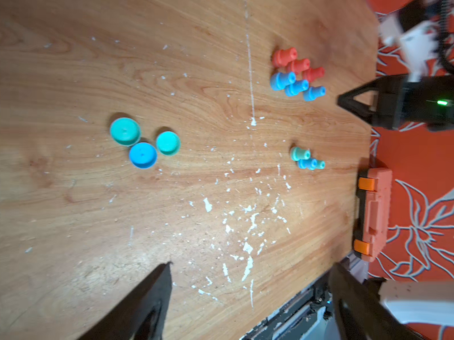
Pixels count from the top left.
Does hugging the left side of the frame give less or more clearance from the round blue plastic cap near (142, 153) than hugging the right side?
Less.
Sorting the image centre and the teal cap near (125, 132) by x ascending, which comes first, the centre or the object?
The object.
For a grab at the centre of this view, which way should the robot correct to get the teal cap near (125, 132), left or right?
Left.
